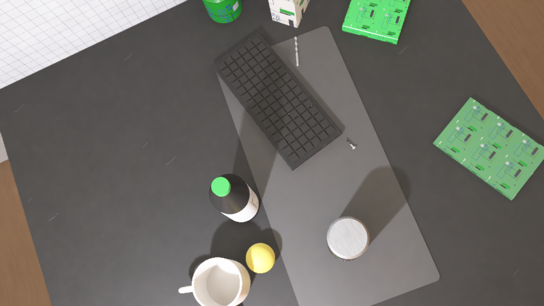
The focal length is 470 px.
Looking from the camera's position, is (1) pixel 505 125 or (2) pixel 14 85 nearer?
(1) pixel 505 125

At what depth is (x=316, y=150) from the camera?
3.164ft

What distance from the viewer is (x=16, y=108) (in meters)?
1.089

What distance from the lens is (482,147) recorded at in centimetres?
93.4

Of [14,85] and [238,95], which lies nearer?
[238,95]

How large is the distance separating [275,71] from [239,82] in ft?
0.269

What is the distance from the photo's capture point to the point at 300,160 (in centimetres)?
96.3

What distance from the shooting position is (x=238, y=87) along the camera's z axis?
101.9cm

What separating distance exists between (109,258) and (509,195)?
81.0 centimetres

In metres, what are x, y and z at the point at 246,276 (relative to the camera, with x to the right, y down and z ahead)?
(-0.048, 0.236, 0.897)

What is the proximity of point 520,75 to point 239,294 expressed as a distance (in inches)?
62.68

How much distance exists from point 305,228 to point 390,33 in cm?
45.4

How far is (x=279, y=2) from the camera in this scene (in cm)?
98.3

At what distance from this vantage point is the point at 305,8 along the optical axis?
1068 mm

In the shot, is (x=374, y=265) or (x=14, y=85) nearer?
(x=374, y=265)

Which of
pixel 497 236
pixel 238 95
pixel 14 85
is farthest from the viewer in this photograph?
pixel 14 85

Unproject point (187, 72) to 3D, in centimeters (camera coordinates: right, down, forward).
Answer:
(-19.1, -18.2, 106.2)

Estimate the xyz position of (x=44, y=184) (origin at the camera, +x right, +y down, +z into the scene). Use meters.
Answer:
(-0.502, 0.069, 1.031)

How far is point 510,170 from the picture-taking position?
0.916 meters

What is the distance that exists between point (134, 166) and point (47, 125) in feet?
0.778

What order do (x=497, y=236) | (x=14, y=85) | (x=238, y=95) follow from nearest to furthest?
(x=497, y=236), (x=238, y=95), (x=14, y=85)

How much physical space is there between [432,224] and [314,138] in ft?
0.945

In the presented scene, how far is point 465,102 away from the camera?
96.1 centimetres
